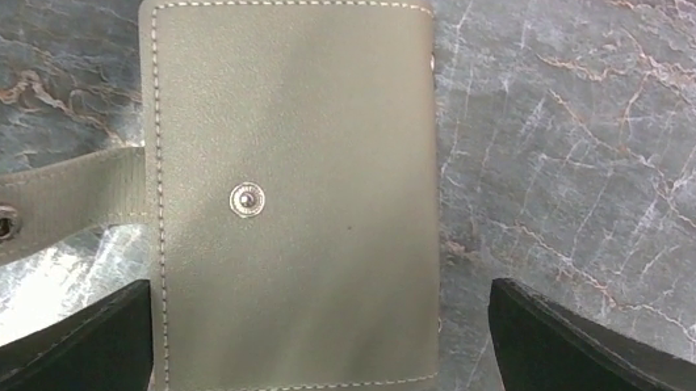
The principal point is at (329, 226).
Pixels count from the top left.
**Question:** Quick one: the metal snap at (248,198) relative to the gripper fingertips, in meters, axes x right, y up, z backward?
**Answer:** (-0.019, 0.024, 0.006)

